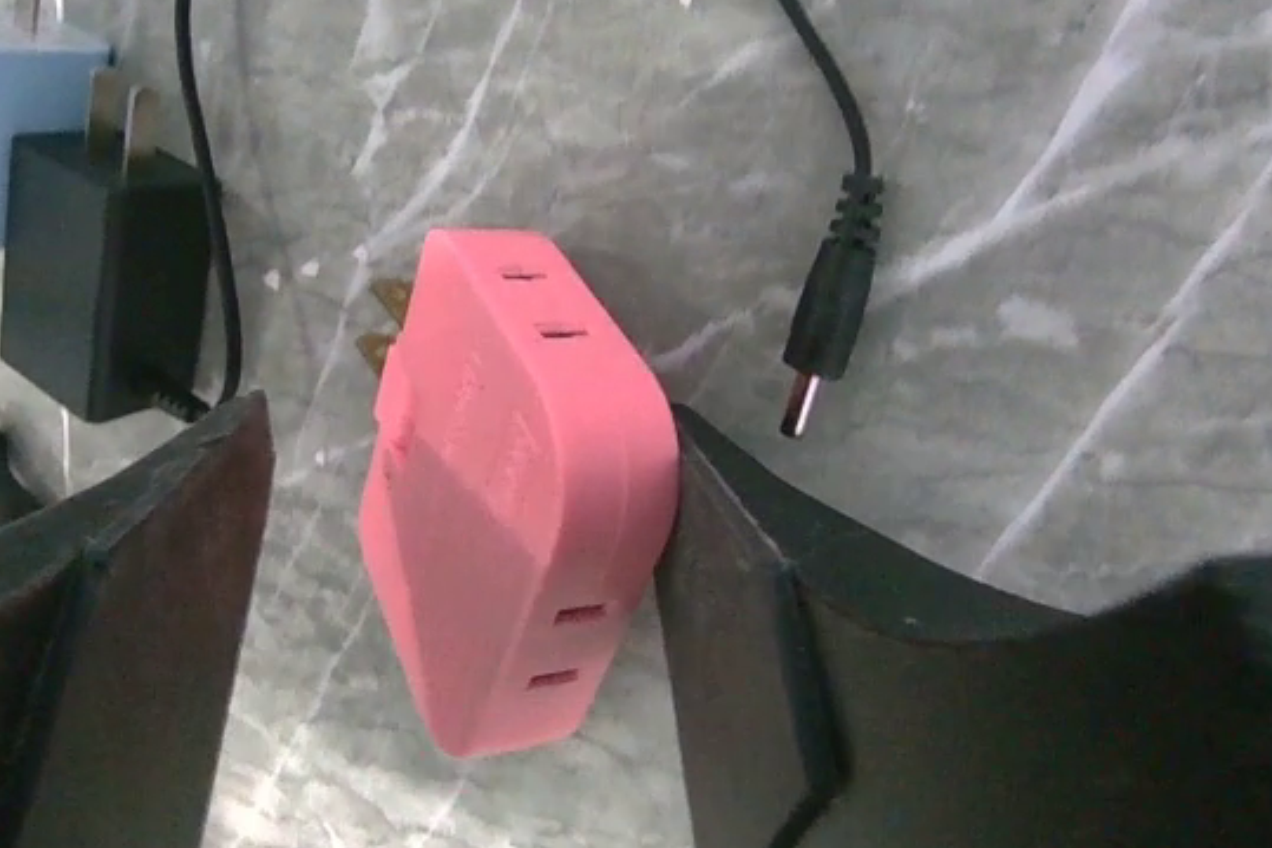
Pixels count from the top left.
If the black adapter drifted to the right in the image and the pink block plug didn't move, would the two get closer horizontally?
Answer:
yes
Suppose someone at the camera is told the pink block plug is rightward of the black adapter. Were they told the truth?
Answer:
yes
Relative to the pink block plug, does the black adapter belong to the background or the foreground of the shot?
Answer:
the background
